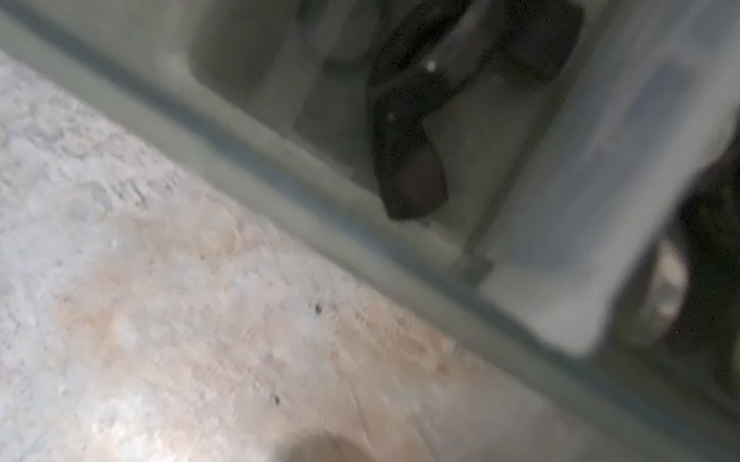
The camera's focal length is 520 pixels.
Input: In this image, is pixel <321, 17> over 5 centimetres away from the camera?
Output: yes
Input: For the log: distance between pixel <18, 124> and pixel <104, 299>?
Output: roughly 3.5 centimetres
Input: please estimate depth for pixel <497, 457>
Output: roughly 9.5 centimetres
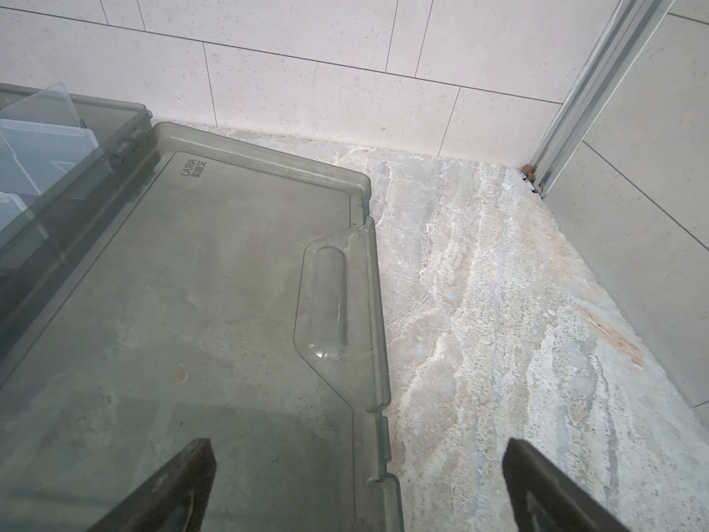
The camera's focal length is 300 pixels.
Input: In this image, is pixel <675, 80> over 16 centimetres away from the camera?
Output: yes
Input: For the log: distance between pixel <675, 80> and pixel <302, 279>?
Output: roughly 41.6 centimetres
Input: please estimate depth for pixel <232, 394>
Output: roughly 16.6 centimetres
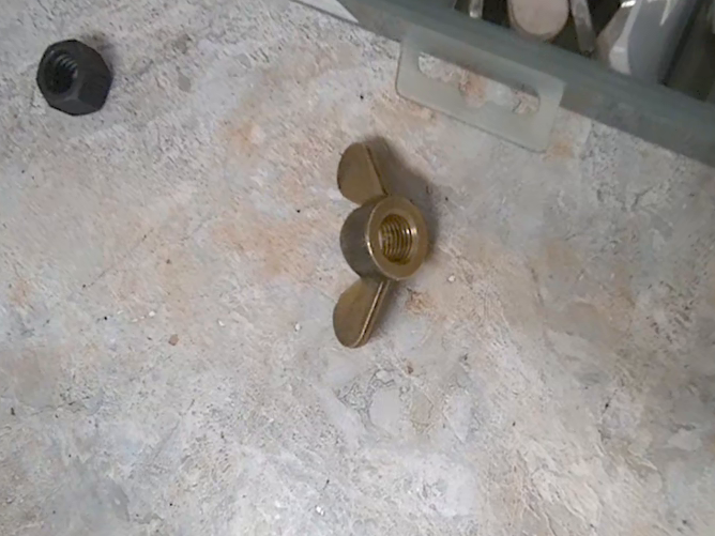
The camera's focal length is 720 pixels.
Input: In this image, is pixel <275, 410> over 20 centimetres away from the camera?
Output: yes
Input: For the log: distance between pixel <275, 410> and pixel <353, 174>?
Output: roughly 7.5 centimetres
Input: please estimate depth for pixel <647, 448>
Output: roughly 18.7 centimetres
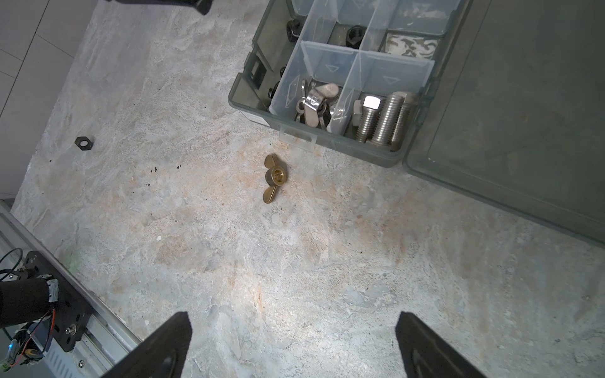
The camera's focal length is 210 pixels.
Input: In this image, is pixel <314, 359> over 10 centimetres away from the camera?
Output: yes
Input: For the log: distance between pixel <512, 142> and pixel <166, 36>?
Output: roughly 52.1 centimetres
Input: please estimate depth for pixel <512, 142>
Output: roughly 19.7 centimetres
